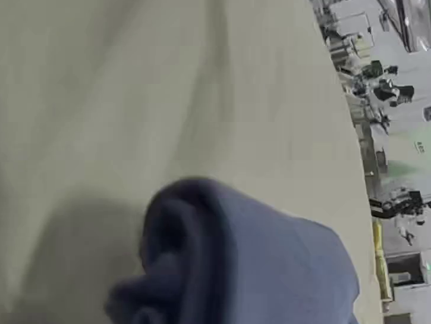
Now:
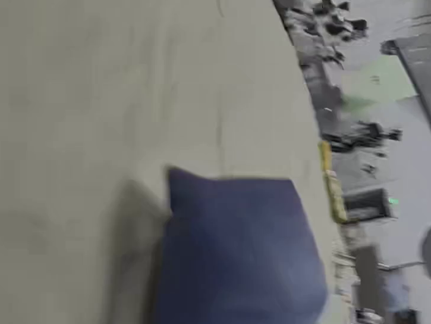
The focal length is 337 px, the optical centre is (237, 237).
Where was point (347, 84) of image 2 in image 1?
[391, 150]
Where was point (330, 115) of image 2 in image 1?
[373, 180]
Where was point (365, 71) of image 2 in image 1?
[409, 137]
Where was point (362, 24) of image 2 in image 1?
[409, 90]
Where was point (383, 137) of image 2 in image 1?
[423, 205]
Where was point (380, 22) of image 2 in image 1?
[426, 88]
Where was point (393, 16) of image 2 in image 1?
out of view
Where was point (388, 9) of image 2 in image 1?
out of view
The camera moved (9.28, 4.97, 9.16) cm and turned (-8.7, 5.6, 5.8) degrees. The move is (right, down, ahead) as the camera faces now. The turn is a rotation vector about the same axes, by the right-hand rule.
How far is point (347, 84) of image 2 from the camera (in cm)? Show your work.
Same point in image 1: (391, 150)
Lens distortion: too large to triangulate
Depth by eye ≈ 529.7 cm
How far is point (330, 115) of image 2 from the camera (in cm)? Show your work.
Same point in image 1: (373, 180)
Lens distortion: too large to triangulate
Depth by eye ≈ 524.5 cm
